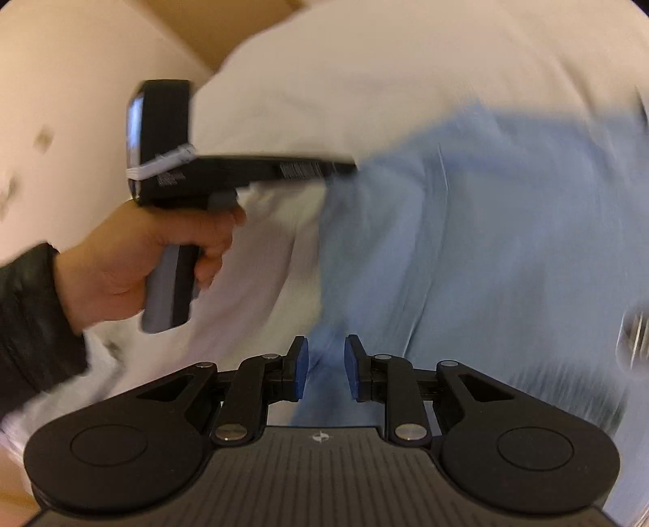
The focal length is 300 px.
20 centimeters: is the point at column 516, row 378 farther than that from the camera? no
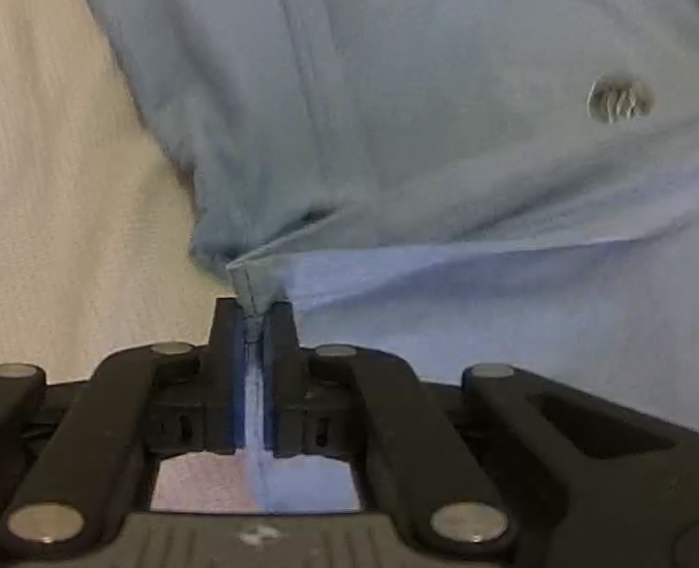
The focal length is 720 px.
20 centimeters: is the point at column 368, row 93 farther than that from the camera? yes
